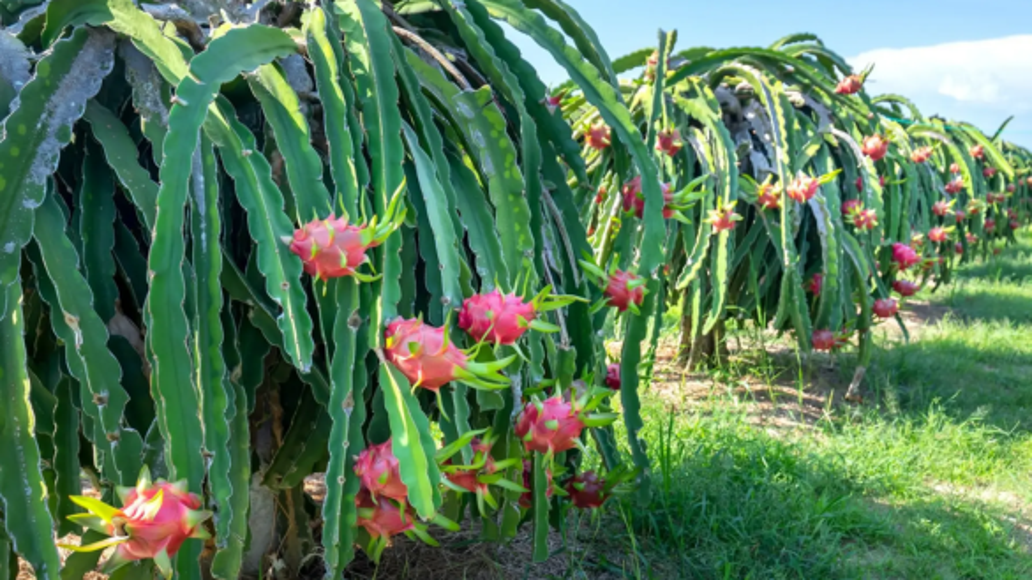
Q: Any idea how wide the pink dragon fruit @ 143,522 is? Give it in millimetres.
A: 115 millimetres
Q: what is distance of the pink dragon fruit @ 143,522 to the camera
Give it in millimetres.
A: 1240 millimetres
